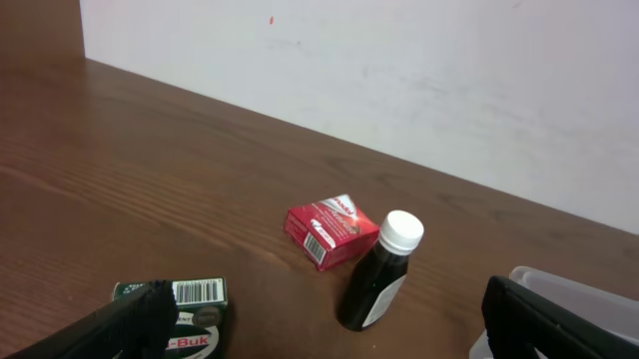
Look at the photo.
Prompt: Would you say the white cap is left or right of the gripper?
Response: right

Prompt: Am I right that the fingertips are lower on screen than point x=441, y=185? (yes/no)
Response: Yes.

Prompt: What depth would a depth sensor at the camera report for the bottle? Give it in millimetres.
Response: 255

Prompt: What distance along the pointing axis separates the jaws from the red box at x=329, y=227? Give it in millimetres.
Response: 209

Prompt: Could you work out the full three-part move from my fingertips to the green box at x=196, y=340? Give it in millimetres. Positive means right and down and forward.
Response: -83, 118, 75

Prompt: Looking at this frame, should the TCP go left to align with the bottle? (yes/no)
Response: No.

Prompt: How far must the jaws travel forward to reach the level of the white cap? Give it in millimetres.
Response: 132

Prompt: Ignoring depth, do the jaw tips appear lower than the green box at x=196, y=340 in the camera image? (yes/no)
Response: No.

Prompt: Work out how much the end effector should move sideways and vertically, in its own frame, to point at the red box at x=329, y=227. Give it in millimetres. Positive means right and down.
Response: 9, 120

